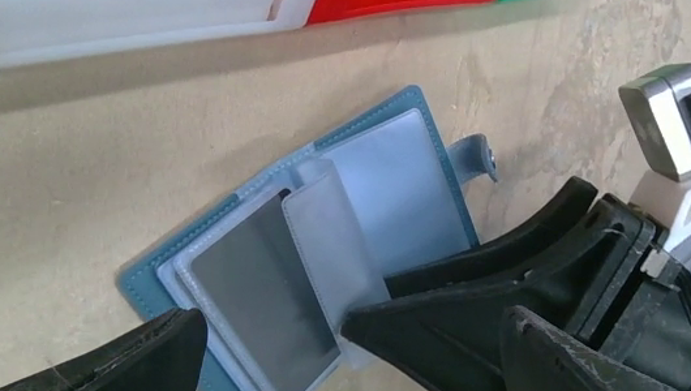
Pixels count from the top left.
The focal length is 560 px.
The nearer to the camera, of point (228, 267) and point (42, 35), is point (42, 35).
The range from the camera to point (71, 257) is 0.202 m.
Measured point to point, point (42, 35) and point (425, 222) are 0.181 m apart.
Point (71, 257) and point (301, 157) are 0.097 m apart.
Point (449, 112) and point (301, 157) differ in depth, and the closer of them is point (301, 157).
